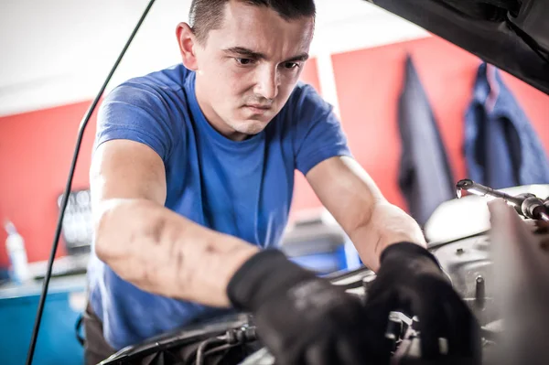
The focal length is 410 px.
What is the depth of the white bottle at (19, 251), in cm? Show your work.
Endpoints: (10, 221), (21, 282)
True span ≈ 20.8 cm
Span in pixels = √((21 − 10)² + (282 − 221)²) = 62 px
Depth = focal length × true span ÷ span in pixels = 410 × 20.8 ÷ 62 = 137.5 cm
